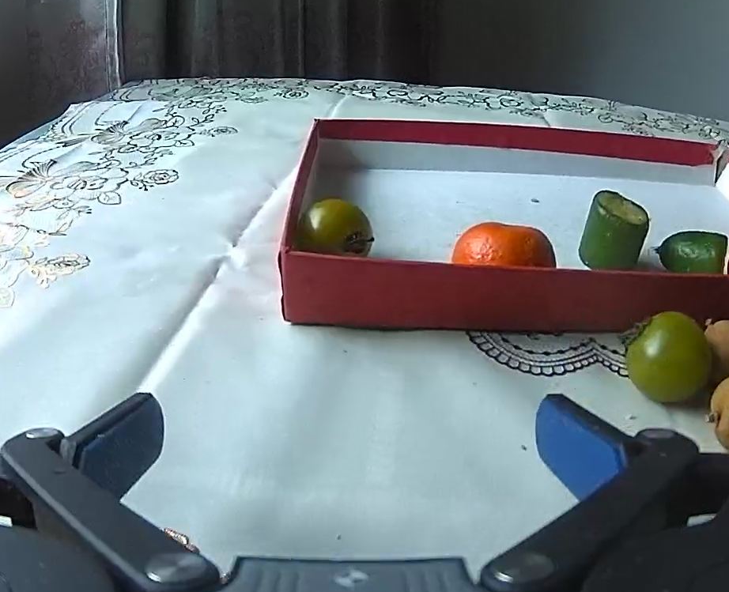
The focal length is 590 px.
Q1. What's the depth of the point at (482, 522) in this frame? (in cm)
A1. ~16.2 centimeters

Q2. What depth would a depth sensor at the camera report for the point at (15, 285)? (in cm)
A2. ~25.9 centimeters

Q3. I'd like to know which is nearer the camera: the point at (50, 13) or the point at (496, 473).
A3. the point at (496, 473)

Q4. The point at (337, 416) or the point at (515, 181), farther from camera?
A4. the point at (515, 181)

